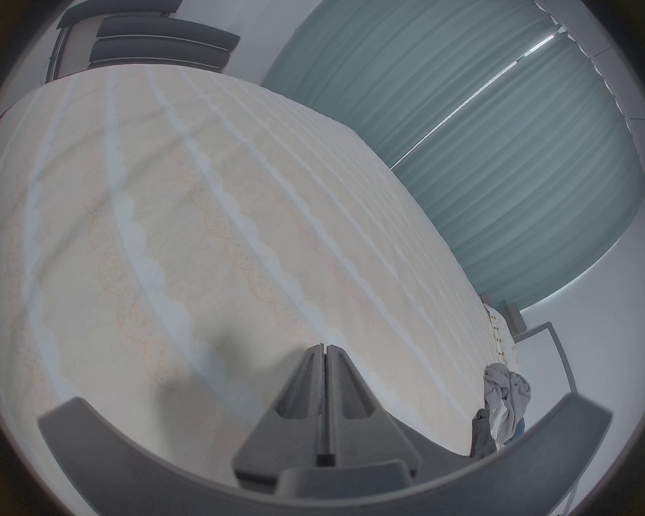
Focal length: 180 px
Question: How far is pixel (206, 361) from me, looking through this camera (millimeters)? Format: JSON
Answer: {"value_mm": 76}

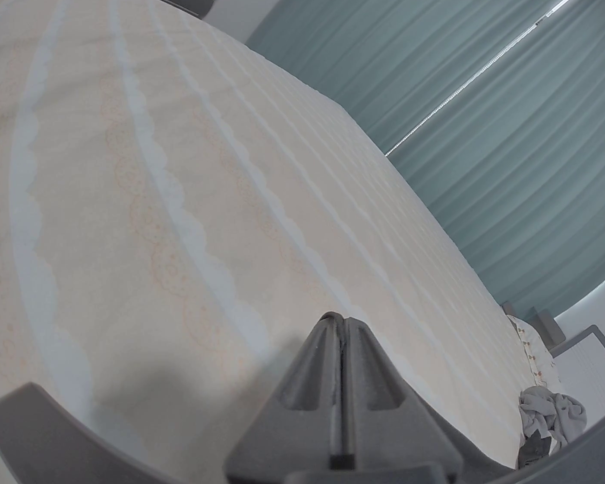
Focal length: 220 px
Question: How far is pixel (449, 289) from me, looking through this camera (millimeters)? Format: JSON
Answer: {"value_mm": 397}

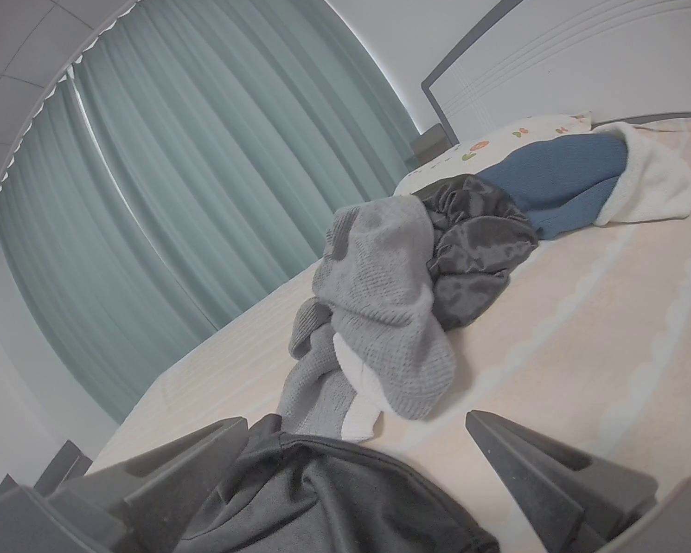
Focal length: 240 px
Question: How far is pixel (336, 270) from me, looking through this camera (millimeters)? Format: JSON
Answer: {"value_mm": 228}

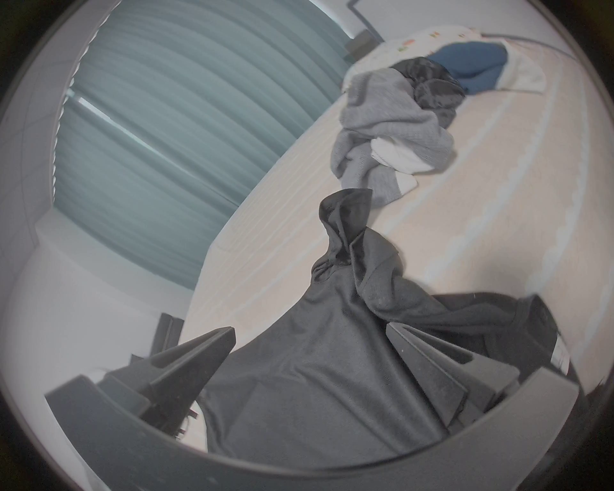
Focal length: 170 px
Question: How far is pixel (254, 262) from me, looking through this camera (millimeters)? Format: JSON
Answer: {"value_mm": 422}

